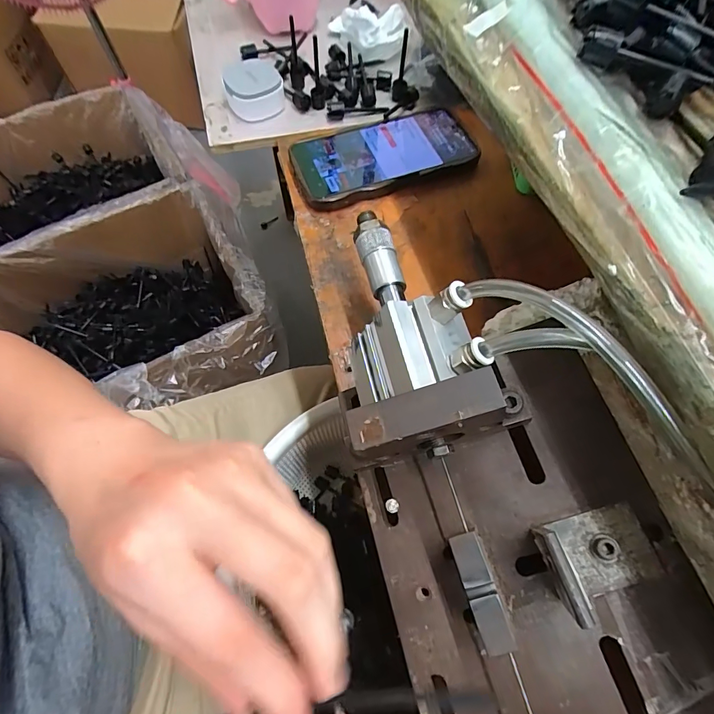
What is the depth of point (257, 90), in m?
0.391
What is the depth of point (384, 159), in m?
0.367
